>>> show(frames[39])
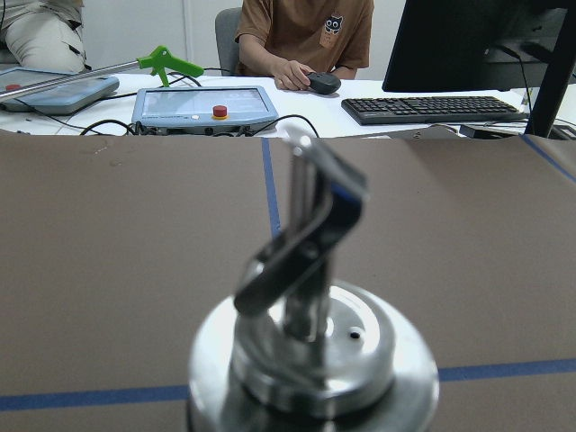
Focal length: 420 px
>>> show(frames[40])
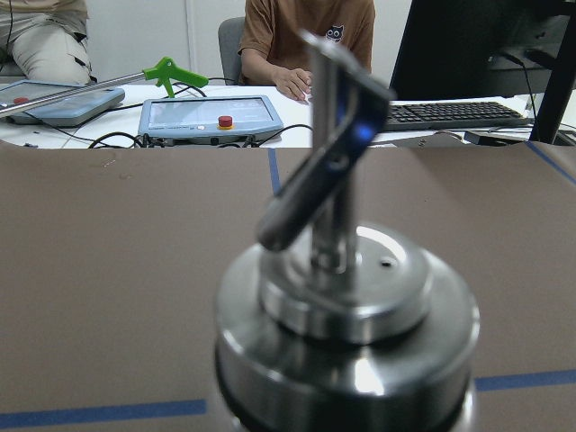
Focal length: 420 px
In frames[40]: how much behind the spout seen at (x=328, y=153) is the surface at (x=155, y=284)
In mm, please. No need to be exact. 214 mm
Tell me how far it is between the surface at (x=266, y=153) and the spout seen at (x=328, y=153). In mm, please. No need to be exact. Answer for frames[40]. 458 mm
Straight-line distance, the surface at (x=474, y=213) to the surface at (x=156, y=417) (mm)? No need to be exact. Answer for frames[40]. 386 mm
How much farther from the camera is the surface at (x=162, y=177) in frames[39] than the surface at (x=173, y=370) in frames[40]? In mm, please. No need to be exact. 202 mm
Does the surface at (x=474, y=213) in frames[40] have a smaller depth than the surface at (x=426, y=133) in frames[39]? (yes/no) yes
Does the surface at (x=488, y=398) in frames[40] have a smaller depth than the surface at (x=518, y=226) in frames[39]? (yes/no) yes
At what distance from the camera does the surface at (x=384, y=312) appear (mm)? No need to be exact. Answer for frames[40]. 143 mm
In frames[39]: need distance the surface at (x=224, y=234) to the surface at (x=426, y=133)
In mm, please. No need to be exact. 489 mm
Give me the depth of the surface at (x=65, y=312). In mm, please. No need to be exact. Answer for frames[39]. 306 mm
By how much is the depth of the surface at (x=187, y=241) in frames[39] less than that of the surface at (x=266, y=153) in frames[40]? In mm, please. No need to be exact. 204 mm
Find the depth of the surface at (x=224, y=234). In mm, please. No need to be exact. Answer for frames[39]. 398 mm
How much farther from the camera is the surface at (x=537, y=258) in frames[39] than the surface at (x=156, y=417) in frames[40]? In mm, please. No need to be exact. 144 mm
